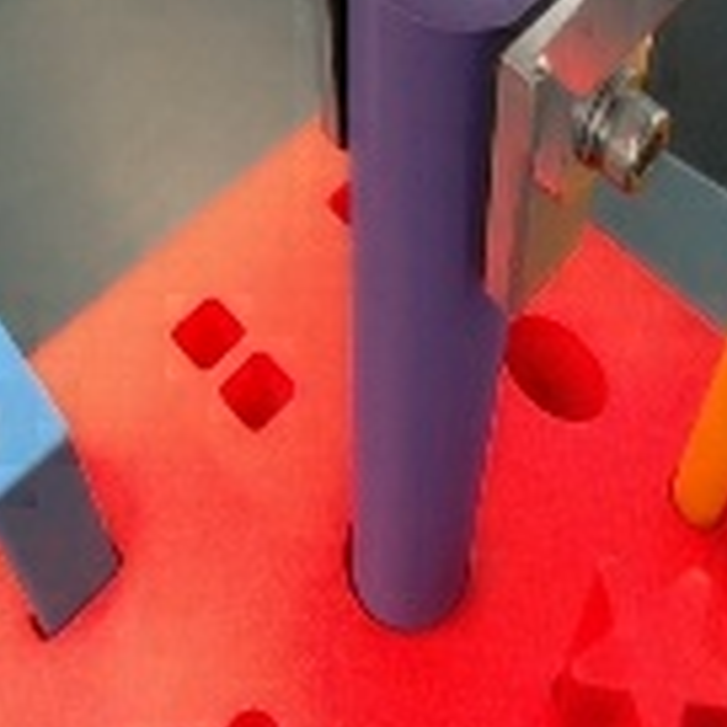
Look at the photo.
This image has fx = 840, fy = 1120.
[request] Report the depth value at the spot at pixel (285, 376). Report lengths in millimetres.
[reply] 269 millimetres
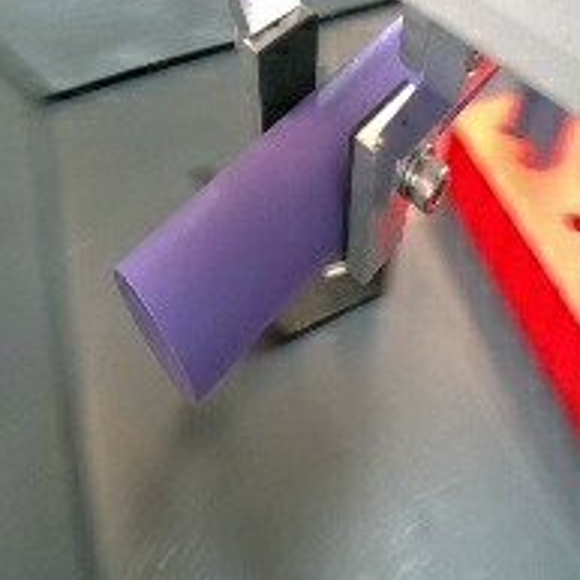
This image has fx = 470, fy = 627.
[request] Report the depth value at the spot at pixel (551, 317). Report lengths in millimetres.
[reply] 294 millimetres
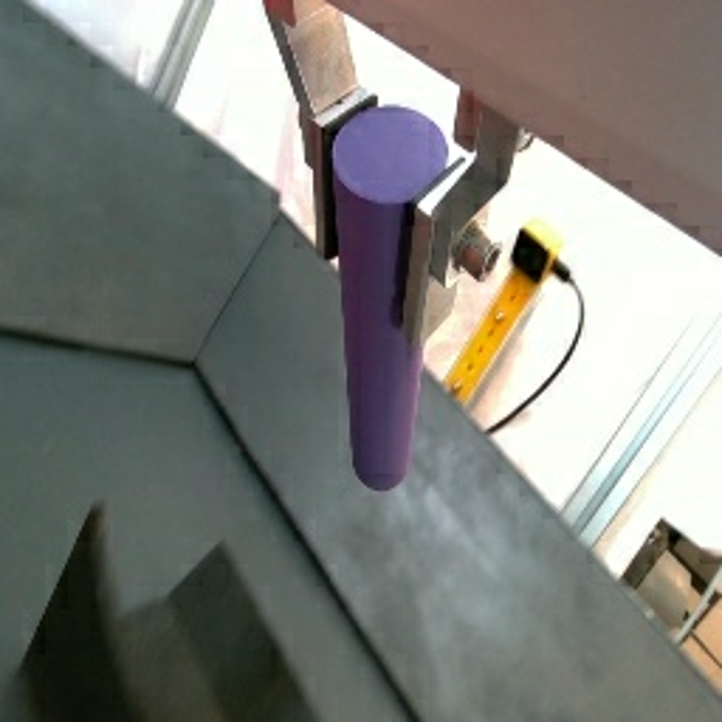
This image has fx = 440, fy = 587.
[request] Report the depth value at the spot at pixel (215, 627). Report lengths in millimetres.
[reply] 261 millimetres
